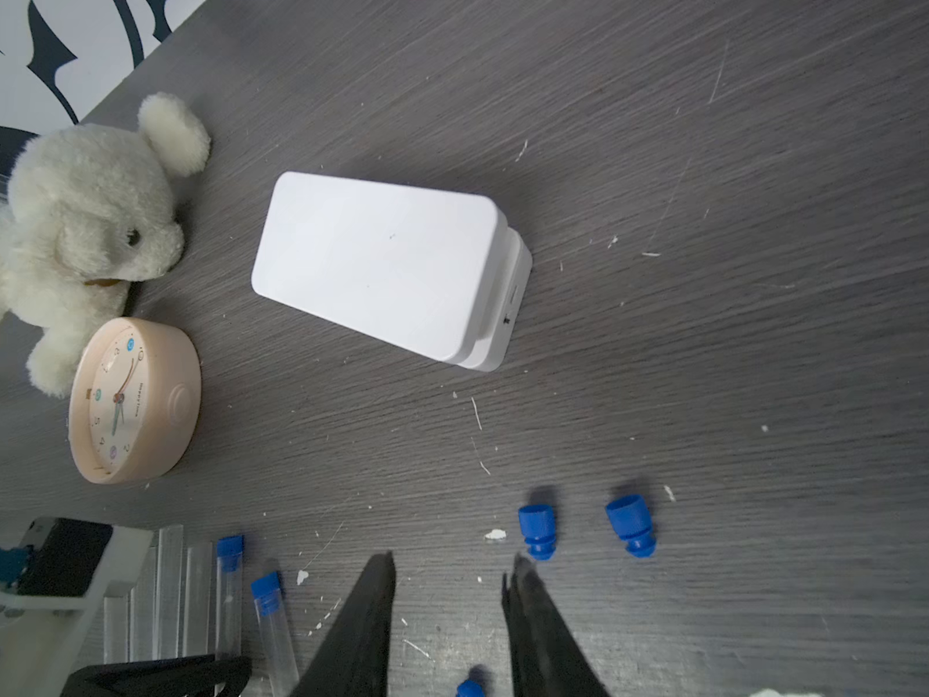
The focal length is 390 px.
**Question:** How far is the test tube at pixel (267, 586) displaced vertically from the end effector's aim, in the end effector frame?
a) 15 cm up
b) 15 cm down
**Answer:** b

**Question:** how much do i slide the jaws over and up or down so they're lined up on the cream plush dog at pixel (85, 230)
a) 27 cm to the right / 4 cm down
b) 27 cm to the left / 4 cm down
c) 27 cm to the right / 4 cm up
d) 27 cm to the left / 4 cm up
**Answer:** d

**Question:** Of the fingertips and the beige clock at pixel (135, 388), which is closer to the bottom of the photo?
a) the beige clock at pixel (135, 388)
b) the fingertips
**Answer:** b

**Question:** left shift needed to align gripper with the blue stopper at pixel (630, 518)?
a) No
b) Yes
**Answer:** a

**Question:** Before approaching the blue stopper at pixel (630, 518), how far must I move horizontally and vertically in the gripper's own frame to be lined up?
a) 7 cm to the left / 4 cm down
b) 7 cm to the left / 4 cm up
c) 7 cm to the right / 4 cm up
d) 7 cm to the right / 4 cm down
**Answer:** d

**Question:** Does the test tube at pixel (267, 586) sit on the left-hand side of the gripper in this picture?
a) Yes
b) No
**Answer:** a

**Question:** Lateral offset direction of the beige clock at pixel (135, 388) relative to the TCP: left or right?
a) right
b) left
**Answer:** b

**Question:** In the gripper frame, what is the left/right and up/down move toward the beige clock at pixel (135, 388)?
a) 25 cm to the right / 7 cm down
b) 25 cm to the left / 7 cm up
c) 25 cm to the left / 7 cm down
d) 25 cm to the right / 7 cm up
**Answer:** c

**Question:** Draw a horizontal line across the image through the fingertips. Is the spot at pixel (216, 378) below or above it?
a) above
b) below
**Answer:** a

